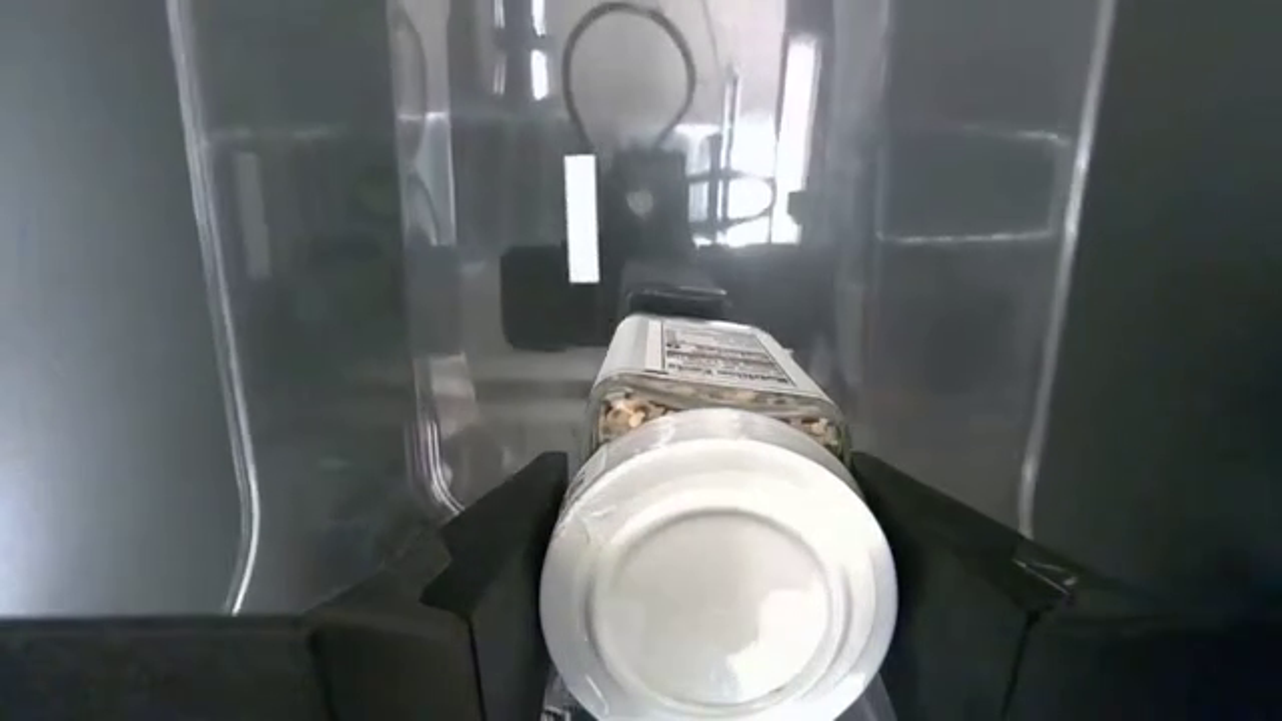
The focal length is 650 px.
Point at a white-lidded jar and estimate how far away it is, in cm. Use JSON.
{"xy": [718, 599], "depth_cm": 8.1}
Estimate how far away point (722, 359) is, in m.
0.119
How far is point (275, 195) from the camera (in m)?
0.199
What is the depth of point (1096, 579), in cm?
6.5
